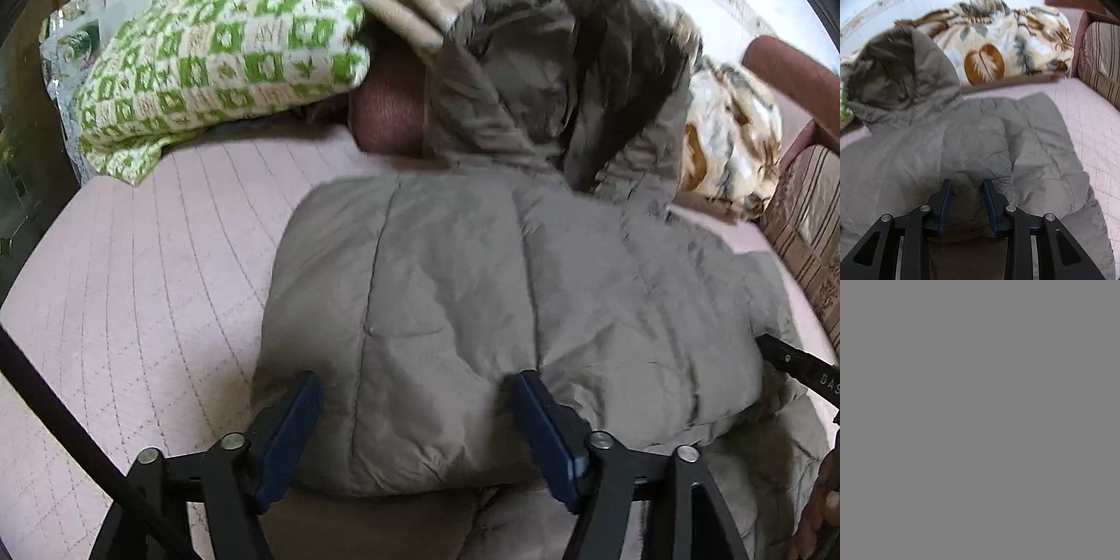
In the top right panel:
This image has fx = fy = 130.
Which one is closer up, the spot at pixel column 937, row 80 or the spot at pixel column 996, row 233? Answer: spot at pixel column 996, row 233
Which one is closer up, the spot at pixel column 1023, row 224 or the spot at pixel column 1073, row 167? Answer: spot at pixel column 1023, row 224
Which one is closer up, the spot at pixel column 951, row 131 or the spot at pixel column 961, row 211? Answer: spot at pixel column 961, row 211
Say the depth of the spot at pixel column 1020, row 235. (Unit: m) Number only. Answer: 0.052
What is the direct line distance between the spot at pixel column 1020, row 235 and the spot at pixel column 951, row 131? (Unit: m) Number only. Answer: 0.136
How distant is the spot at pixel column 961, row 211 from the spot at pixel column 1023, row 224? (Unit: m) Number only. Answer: 0.059
